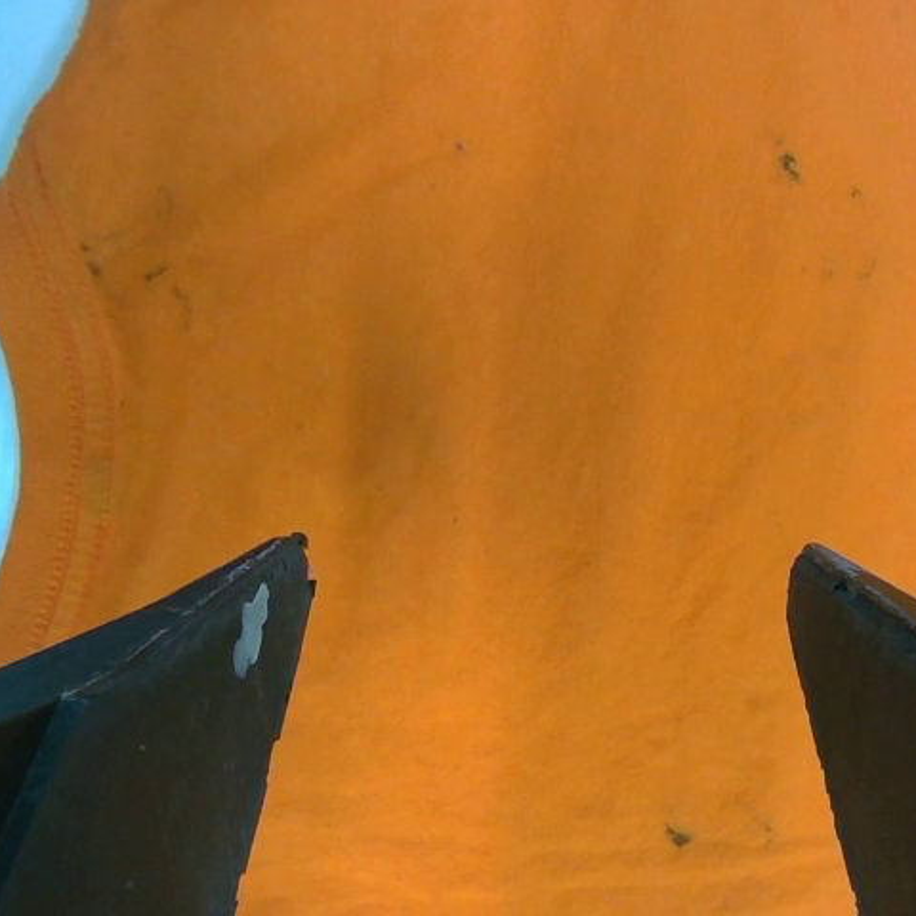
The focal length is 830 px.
jaw tips to the orange shirt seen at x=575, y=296 forward along the gripper's pointing direction: 0.113 m
the orange shirt lateral position vs fingertips: 0.010 m to the right
